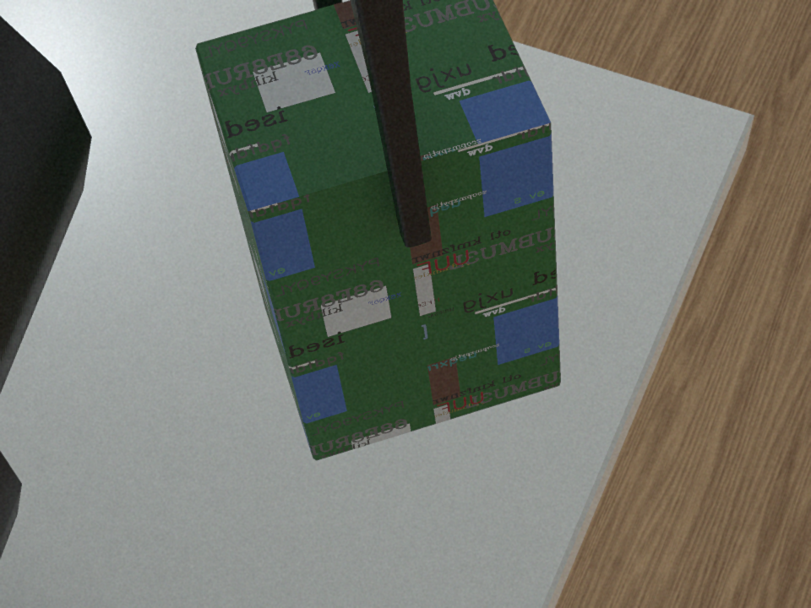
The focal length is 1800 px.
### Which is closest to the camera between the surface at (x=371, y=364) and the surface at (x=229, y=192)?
That would be the surface at (x=371, y=364).

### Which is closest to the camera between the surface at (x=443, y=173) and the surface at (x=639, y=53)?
That would be the surface at (x=443, y=173).

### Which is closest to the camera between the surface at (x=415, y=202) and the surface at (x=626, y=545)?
That would be the surface at (x=415, y=202).

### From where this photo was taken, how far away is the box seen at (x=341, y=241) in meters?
Somewhere near 0.464 m.

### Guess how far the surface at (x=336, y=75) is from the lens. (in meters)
The depth is 0.468 m.

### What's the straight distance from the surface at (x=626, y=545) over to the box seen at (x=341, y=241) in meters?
My estimate is 1.327 m.

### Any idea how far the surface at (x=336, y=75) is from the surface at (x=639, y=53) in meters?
The distance is about 1.721 m.

